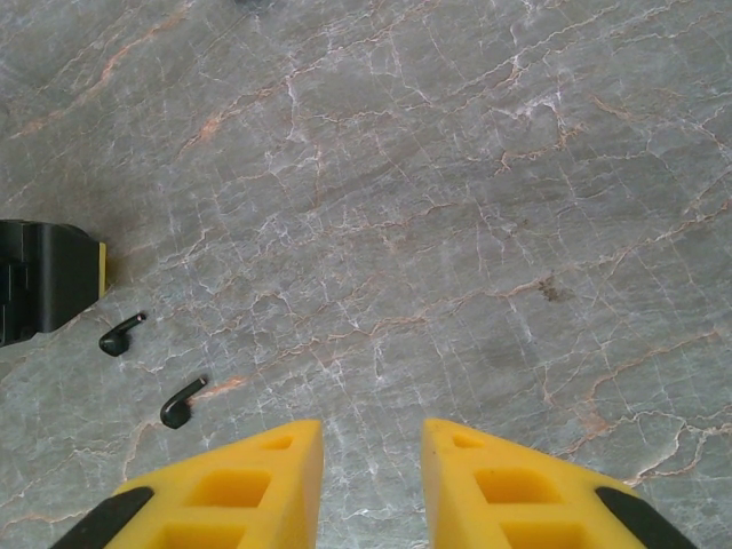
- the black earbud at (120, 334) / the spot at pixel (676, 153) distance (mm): 330
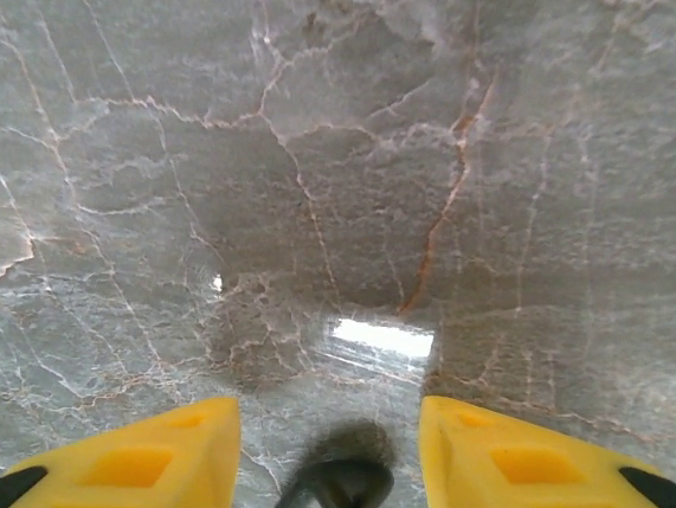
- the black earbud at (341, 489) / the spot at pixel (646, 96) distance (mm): 91
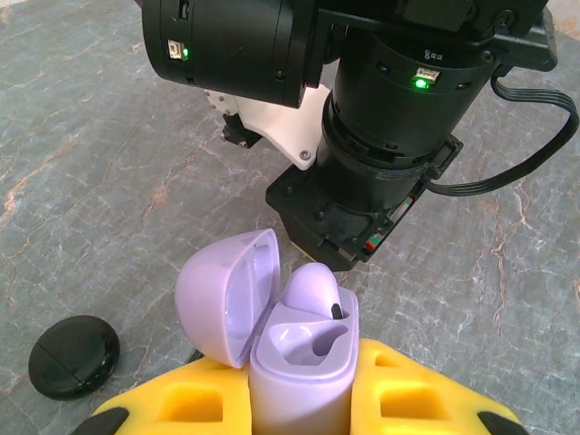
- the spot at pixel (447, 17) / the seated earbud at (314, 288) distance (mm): 80
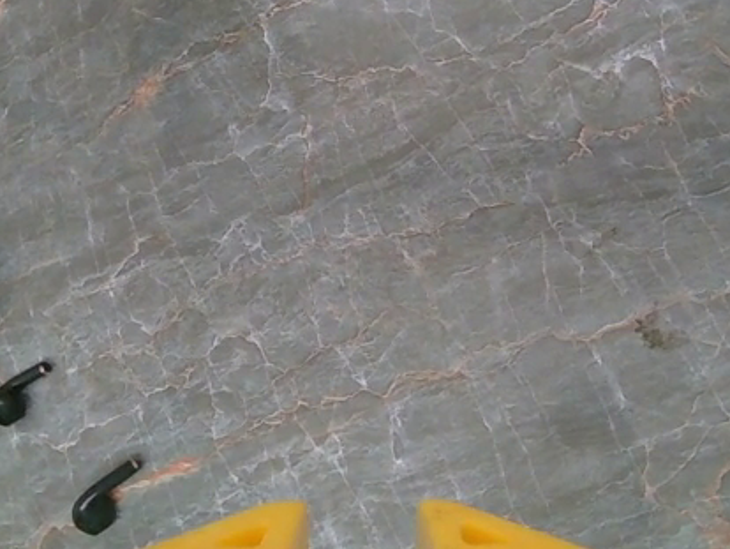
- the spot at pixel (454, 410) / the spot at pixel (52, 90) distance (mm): 245
